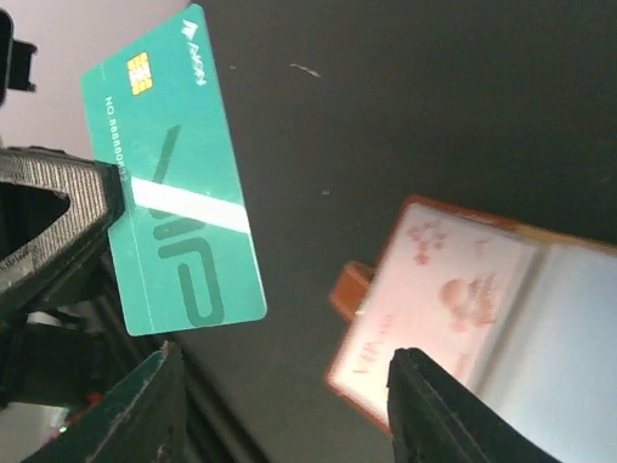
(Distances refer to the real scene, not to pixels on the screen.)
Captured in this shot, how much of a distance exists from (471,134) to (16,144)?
581 mm

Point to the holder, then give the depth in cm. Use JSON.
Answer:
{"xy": [497, 318], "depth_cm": 18.9}

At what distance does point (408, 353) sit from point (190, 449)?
25.3cm

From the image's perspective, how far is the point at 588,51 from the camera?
207 millimetres

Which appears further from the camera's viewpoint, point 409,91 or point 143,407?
point 409,91

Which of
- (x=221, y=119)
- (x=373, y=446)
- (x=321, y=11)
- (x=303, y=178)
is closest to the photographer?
(x=221, y=119)

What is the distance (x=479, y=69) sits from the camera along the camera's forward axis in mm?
243

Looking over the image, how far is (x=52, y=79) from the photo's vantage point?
586 mm

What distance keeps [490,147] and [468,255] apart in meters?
0.06

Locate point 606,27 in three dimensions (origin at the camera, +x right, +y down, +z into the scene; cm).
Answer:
(12.6, -8.7, 20.5)

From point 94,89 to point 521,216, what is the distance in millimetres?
172

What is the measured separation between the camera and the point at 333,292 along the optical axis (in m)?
0.25

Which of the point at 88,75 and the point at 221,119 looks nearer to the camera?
the point at 221,119

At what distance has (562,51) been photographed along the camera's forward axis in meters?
0.21

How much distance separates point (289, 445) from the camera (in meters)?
0.25

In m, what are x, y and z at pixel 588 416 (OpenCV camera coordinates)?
(0.088, 0.058, 0.158)

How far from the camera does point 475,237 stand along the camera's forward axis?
0.20 m

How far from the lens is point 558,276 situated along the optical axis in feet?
0.59
